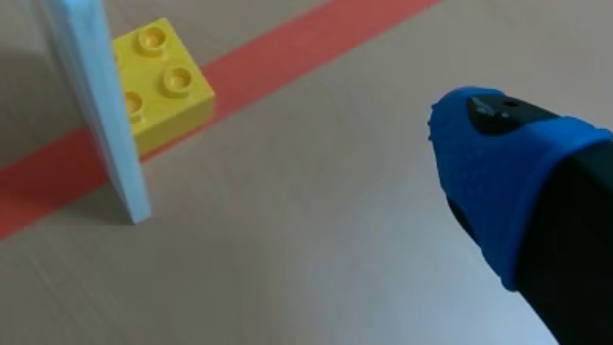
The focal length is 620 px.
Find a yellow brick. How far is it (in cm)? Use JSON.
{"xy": [169, 97], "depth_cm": 19.3}
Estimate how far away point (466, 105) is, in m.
0.103
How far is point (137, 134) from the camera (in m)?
0.189
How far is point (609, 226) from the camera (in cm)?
7.4
